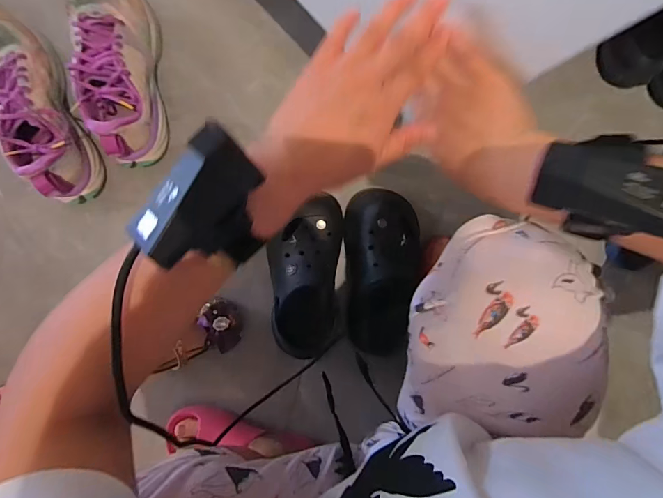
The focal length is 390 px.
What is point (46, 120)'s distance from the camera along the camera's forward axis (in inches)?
18.86

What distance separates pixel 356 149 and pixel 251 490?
28.2cm

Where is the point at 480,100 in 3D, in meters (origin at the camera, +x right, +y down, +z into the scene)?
(0.108, -0.107, 0.291)

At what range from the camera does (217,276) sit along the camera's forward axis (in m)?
0.251

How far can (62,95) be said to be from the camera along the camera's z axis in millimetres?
551

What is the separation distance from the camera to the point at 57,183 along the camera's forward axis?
495 mm

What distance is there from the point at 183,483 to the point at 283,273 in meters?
0.311

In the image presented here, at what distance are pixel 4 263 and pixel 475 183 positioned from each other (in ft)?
2.196

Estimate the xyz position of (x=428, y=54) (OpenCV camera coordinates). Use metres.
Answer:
(0.065, -0.131, 0.269)

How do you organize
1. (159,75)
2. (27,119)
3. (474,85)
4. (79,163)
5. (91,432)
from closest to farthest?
1. (91,432)
2. (474,85)
3. (27,119)
4. (79,163)
5. (159,75)

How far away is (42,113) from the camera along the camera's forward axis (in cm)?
47.6

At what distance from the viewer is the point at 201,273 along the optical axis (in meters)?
0.240

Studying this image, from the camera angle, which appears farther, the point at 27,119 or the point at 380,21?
the point at 27,119

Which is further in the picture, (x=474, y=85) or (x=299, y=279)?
(x=299, y=279)

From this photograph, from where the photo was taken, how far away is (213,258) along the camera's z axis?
0.792 feet

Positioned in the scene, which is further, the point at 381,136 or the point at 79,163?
the point at 79,163

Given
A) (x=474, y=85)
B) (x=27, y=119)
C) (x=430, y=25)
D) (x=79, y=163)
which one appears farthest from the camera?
(x=79, y=163)

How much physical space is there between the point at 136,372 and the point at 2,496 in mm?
82

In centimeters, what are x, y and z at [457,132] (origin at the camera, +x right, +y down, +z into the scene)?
(9.3, -8.6, 29.9)

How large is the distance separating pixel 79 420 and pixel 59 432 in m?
0.012

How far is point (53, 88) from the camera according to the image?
1.737 feet

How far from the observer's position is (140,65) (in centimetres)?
51.5

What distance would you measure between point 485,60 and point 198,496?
38.5cm
